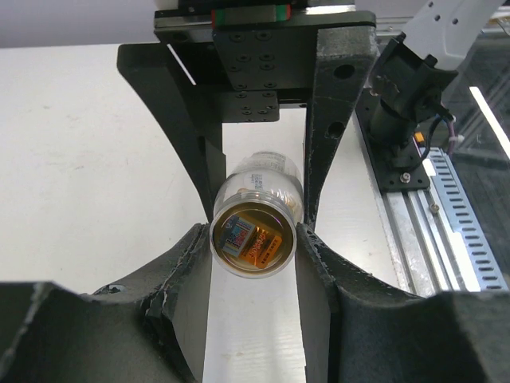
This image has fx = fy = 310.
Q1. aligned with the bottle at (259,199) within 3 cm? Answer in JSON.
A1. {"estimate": true}

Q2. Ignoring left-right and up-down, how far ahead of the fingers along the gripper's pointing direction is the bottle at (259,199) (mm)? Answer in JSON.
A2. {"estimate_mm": 6}

